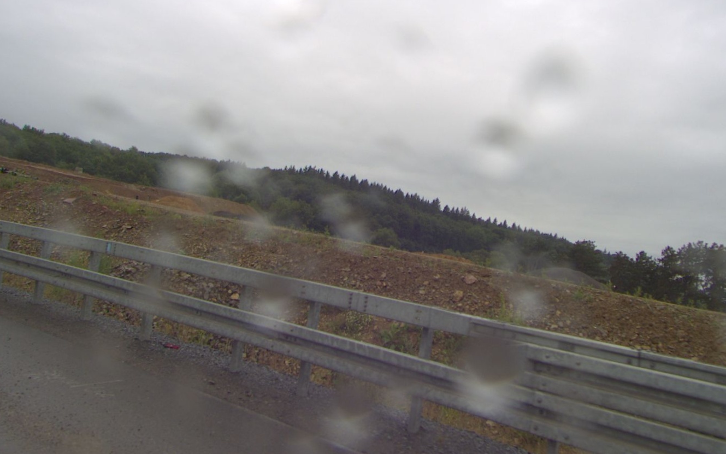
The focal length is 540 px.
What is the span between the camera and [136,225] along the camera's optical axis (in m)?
19.1

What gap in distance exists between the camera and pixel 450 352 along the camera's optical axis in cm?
1064

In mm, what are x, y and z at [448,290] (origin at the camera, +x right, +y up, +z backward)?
(2021, -1444, -12538)

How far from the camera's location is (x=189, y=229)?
17.9 meters

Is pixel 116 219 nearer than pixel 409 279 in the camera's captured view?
No

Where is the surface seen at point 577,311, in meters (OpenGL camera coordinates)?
(4.58, -1.74, -11.27)

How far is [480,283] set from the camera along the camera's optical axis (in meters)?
12.7

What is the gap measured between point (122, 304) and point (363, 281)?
7.44m

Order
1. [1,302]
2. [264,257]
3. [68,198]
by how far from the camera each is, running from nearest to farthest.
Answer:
[1,302] → [264,257] → [68,198]

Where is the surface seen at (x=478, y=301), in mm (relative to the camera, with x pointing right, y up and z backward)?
(2585, -1612, -11952)

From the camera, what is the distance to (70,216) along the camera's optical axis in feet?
68.3

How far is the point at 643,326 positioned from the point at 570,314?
1417mm

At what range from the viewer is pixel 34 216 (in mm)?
21176

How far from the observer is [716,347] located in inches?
380

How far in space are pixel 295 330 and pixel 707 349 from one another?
825 centimetres

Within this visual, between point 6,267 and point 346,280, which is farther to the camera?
point 346,280

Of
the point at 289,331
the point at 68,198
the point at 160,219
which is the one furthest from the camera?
the point at 68,198

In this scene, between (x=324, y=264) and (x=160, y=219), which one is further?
(x=160, y=219)

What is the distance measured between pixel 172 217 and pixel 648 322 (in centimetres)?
1523

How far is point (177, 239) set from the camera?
677 inches

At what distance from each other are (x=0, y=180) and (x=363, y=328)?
928 inches

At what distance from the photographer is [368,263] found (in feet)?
46.2

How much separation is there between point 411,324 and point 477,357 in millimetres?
6337
